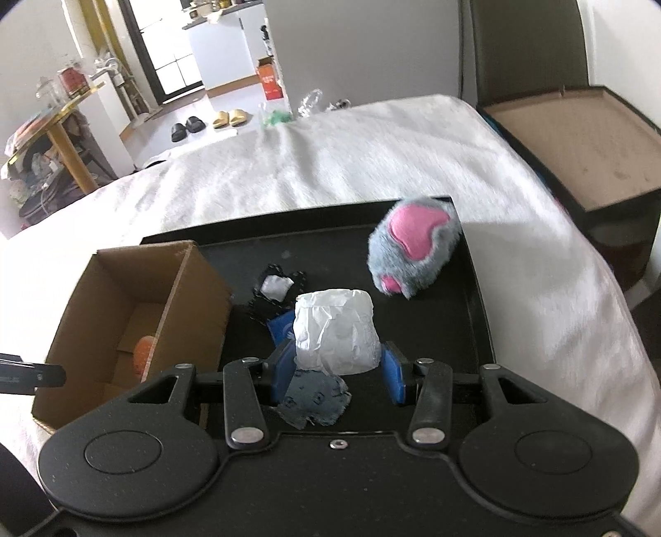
How far is point column 189, row 92 from where the picture was taken, in millimeters? Answer: 2415
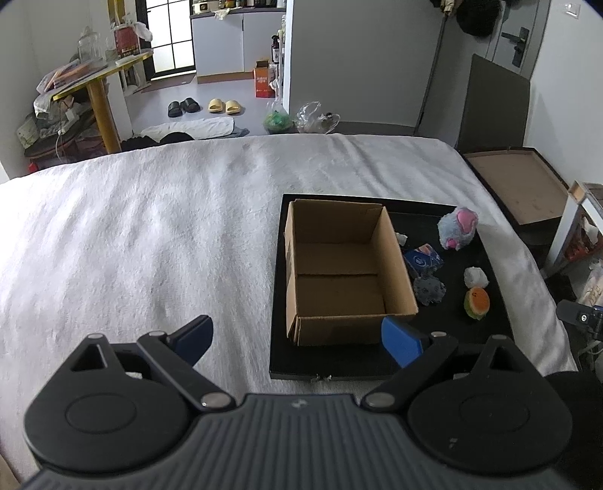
How far is point column 446, row 31 from where the picture was taken, in millimeters? Answer: 1076
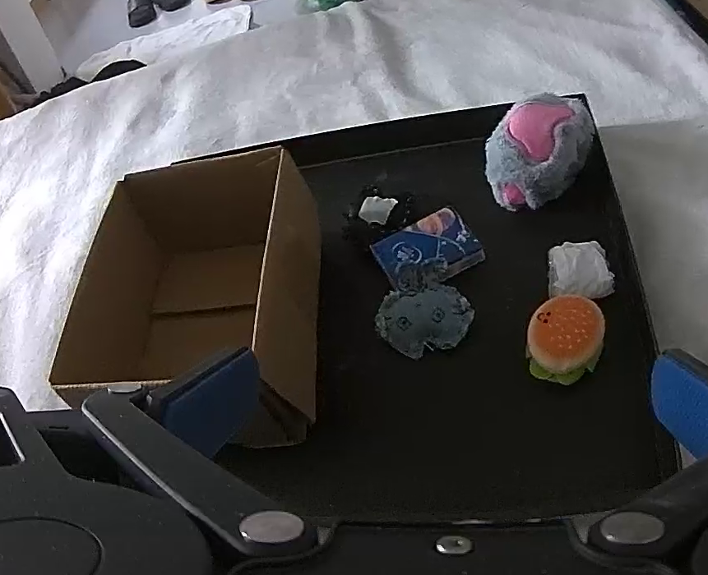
How far is point column 608, row 427 from where the picture was taken, in millimeters? Answer: 334
